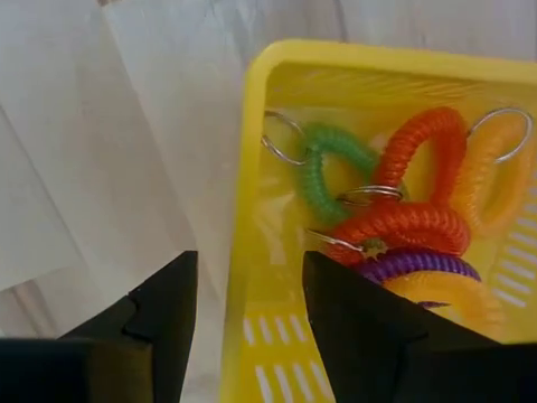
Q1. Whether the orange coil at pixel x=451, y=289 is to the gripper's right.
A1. Yep

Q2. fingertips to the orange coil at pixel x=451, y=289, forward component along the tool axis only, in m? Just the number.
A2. 0.013

